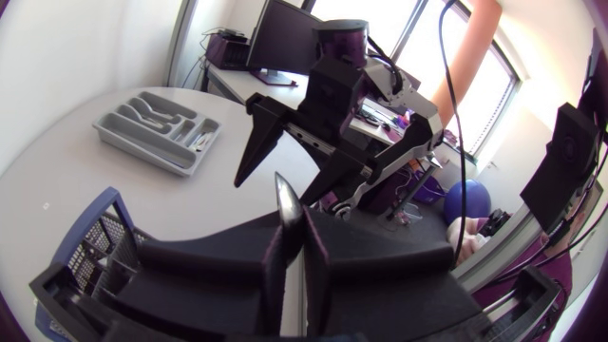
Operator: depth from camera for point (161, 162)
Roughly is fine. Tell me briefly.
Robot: 0.5 metres from the camera.
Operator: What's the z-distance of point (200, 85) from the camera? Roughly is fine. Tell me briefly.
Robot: 1.5 metres from the camera.
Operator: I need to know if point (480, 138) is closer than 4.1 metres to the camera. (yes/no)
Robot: yes
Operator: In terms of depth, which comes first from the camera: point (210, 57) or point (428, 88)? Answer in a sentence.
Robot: It looks like point (210, 57) is nearer.
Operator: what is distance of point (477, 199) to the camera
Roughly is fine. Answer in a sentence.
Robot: I'd estimate 1.9 metres.
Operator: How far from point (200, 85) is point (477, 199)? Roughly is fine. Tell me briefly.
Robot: 3.2 metres or so.
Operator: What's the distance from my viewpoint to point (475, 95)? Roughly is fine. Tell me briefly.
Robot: Estimated at 2.2 metres.
